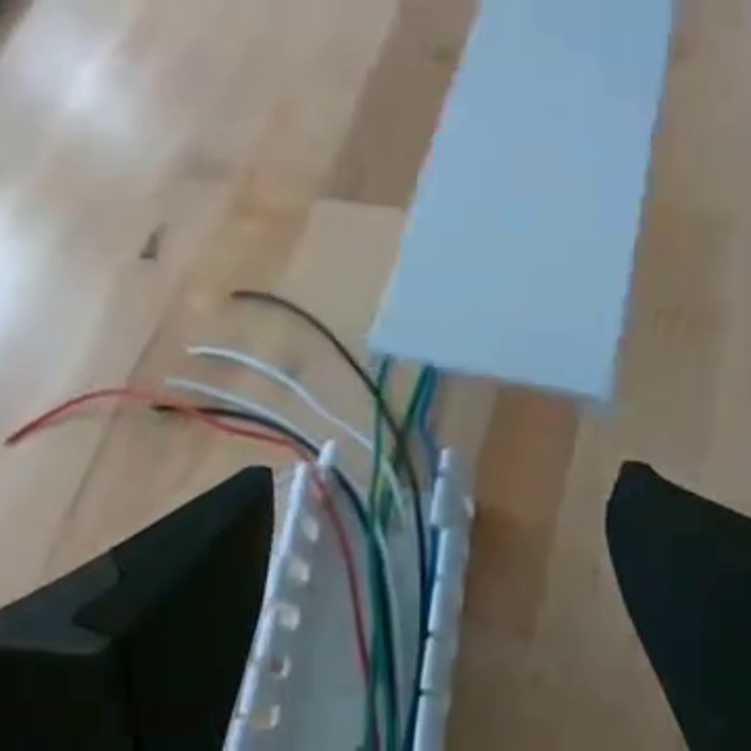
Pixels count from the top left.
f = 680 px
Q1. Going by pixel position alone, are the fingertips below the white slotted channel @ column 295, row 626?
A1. no

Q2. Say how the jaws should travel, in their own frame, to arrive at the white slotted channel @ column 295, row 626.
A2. 36 mm to the left, 96 mm down, 84 mm forward

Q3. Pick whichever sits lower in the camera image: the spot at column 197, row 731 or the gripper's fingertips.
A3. the spot at column 197, row 731

